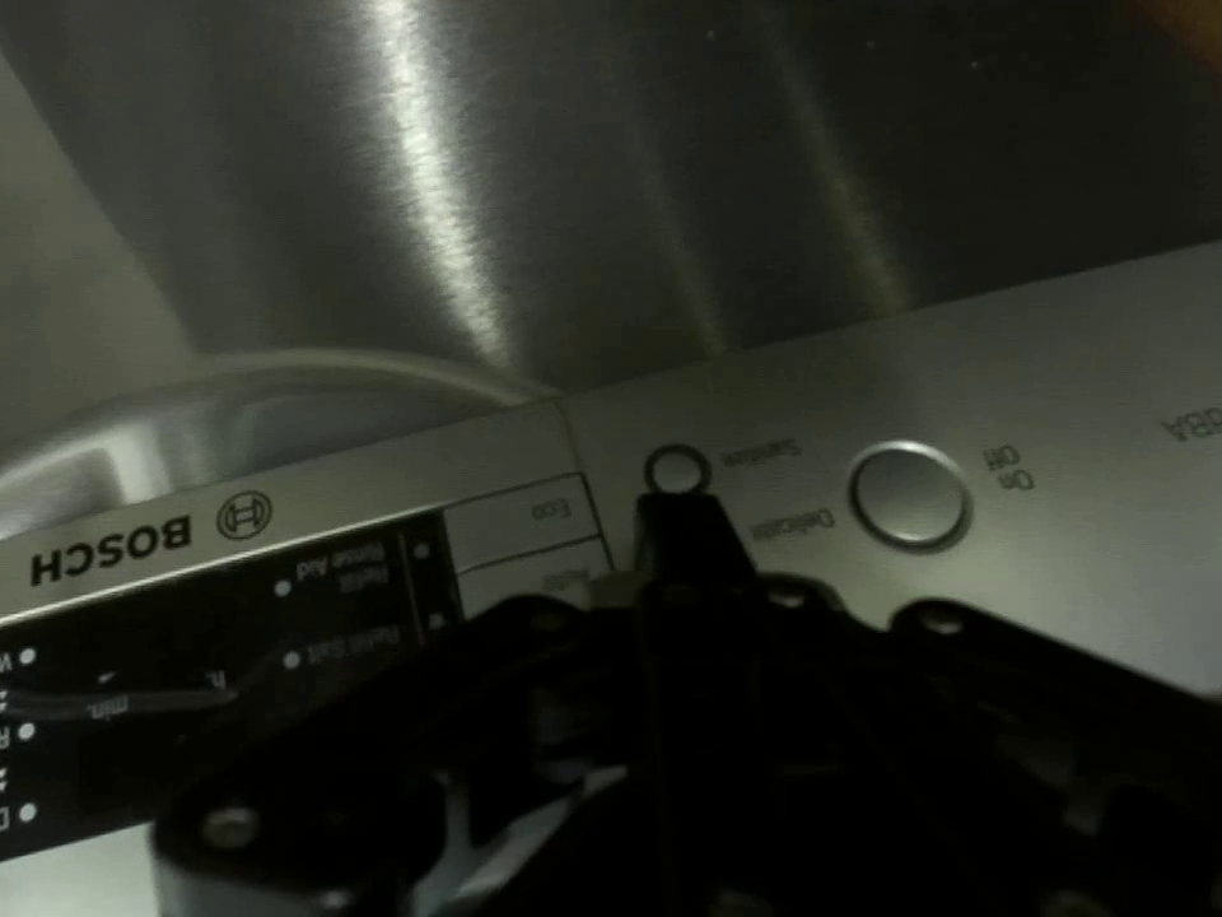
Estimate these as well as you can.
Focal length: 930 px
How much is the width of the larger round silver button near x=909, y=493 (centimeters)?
About 2.3 centimeters, judging by the image.
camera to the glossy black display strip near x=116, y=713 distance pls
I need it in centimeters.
It's 17.7 centimeters away.
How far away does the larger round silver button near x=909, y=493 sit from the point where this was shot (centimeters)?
Around 18.1 centimeters.
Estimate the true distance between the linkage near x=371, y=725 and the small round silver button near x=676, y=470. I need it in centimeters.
I get 10.4 centimeters.
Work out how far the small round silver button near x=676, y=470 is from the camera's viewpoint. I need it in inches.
7.4 inches or so.
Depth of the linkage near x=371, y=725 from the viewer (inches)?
Roughly 3.9 inches.
